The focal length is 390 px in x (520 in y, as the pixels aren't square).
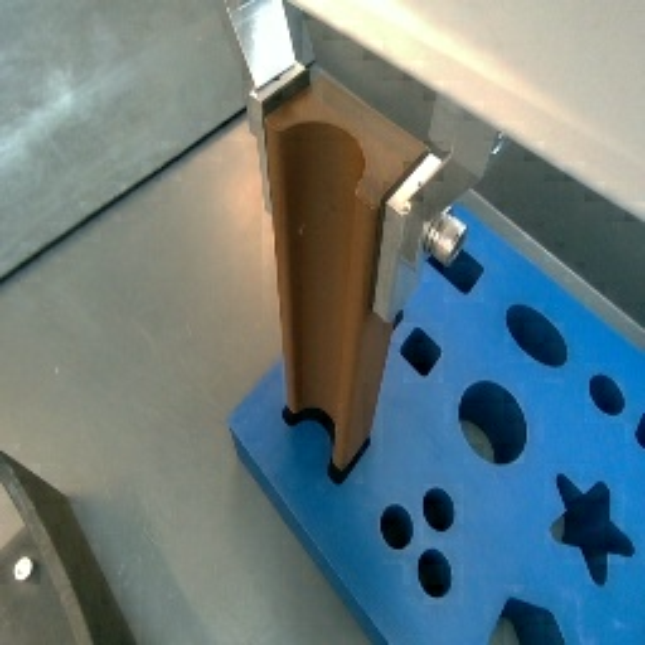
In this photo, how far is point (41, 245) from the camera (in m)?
0.36

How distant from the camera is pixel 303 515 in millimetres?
223

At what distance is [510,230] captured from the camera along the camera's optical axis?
1.252 feet

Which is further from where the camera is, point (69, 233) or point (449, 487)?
point (69, 233)

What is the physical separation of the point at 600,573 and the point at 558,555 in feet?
0.09

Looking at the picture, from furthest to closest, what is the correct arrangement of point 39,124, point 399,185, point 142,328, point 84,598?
point 39,124 > point 142,328 > point 84,598 > point 399,185

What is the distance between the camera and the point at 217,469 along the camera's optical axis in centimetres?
28.2

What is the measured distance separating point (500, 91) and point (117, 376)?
313 mm

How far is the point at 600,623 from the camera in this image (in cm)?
20.3

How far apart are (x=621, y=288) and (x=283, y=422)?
310 millimetres

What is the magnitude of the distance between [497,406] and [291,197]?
207 mm

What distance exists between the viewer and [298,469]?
0.23 meters

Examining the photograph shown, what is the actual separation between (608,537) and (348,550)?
155 millimetres

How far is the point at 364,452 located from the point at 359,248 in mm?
147

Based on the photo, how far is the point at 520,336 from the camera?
1.002 feet

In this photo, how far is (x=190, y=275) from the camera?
13.91 inches

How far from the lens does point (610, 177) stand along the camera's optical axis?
6.5cm

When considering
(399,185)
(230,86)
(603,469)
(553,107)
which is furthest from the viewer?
(230,86)

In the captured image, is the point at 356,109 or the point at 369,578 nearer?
the point at 356,109

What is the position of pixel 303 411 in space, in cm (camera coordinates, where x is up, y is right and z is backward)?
(-4.2, -0.7, -24.8)

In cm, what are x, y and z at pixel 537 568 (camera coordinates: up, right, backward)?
(-10.1, 12.2, -21.3)

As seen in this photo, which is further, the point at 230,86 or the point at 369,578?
the point at 230,86

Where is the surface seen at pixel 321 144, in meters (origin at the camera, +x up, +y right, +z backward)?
(0.041, 0.002, -0.122)
